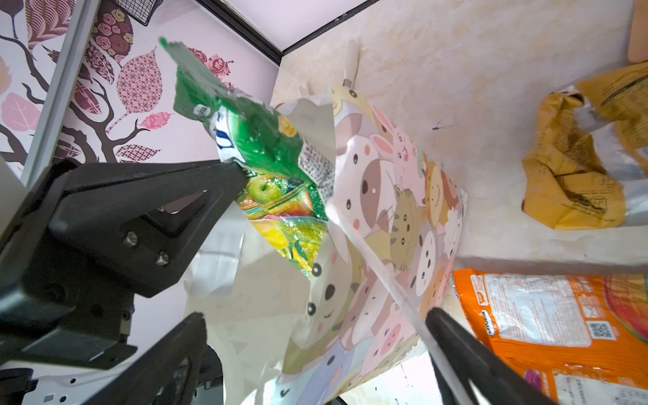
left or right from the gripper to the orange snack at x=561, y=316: right
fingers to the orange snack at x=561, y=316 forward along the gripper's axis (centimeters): 6.6
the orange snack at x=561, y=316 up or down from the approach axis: down
